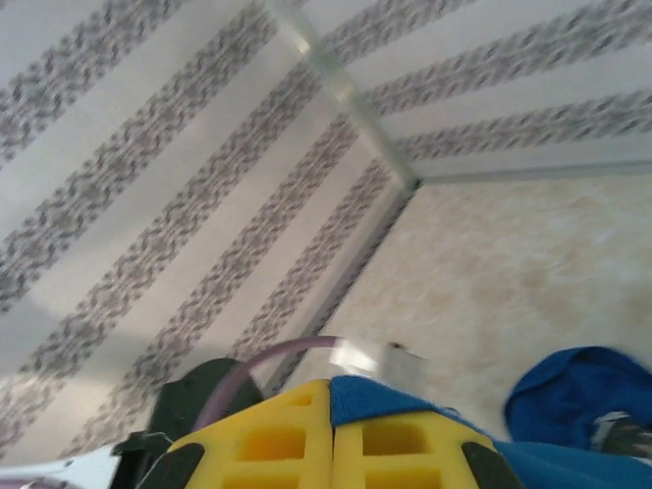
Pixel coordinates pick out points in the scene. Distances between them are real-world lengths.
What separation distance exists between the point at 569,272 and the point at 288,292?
514 millimetres

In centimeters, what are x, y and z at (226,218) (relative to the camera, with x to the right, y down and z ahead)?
(-18.7, -5.7, 75.5)

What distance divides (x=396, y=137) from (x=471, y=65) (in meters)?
0.269

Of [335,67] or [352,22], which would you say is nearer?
[352,22]

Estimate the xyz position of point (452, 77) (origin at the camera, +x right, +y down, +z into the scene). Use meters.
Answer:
(0.217, -0.293, 0.682)

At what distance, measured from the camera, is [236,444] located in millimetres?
65

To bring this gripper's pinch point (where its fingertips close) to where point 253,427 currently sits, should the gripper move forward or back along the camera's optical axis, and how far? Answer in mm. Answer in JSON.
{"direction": "back", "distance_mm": 24}

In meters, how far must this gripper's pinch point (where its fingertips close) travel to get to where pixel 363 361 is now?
0.144

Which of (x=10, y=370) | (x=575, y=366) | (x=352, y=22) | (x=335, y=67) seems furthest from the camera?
(x=335, y=67)

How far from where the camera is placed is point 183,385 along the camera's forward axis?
0.803 feet

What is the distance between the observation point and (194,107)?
2.298ft

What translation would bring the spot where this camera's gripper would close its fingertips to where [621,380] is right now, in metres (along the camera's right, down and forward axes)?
(0.300, 0.099, 0.310)

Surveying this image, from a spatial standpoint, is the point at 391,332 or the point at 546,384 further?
the point at 391,332

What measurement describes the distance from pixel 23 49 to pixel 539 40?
724 mm

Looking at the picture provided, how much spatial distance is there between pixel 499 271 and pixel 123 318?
618 mm

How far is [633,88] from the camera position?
52.4 centimetres

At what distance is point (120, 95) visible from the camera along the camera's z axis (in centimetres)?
63.6

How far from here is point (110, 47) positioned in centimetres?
62.1

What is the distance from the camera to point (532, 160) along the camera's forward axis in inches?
28.38

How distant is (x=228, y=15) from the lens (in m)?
0.715

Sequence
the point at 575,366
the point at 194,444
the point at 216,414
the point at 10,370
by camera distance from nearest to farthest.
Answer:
the point at 194,444 < the point at 216,414 < the point at 575,366 < the point at 10,370

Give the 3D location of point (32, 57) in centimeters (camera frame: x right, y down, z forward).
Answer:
(-42.2, -27.5, 56.9)

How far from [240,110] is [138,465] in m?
0.620

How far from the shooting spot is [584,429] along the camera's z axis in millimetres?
399

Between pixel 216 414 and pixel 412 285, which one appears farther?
pixel 412 285

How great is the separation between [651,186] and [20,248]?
900 millimetres

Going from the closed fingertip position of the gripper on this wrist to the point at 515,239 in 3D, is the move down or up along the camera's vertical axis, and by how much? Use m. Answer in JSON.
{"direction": "up", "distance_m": 0.049}
